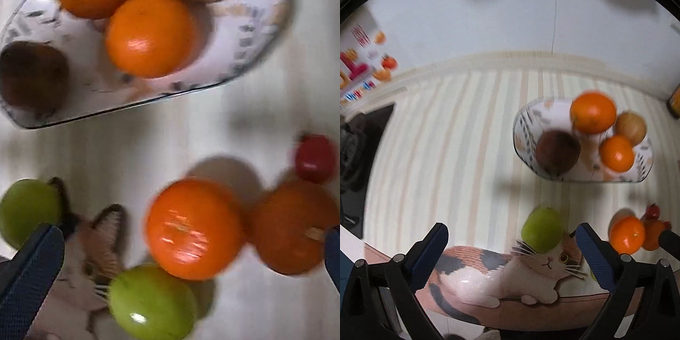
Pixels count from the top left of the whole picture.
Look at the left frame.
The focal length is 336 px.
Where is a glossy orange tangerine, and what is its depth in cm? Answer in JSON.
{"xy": [195, 229], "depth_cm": 18.2}
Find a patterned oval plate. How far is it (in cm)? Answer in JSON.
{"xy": [266, 4], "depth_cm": 22.4}
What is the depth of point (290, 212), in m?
0.167
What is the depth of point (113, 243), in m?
0.249
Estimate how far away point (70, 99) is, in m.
0.269
